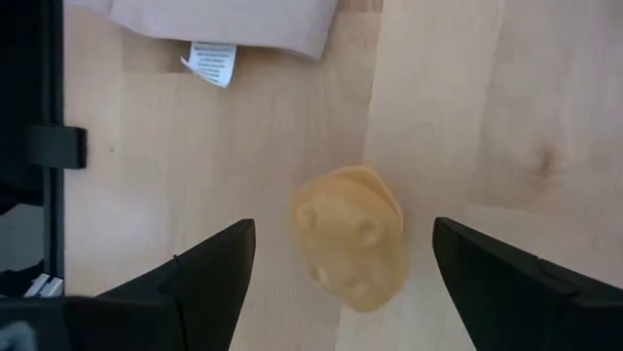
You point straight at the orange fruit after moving 0cm right and 1cm down.
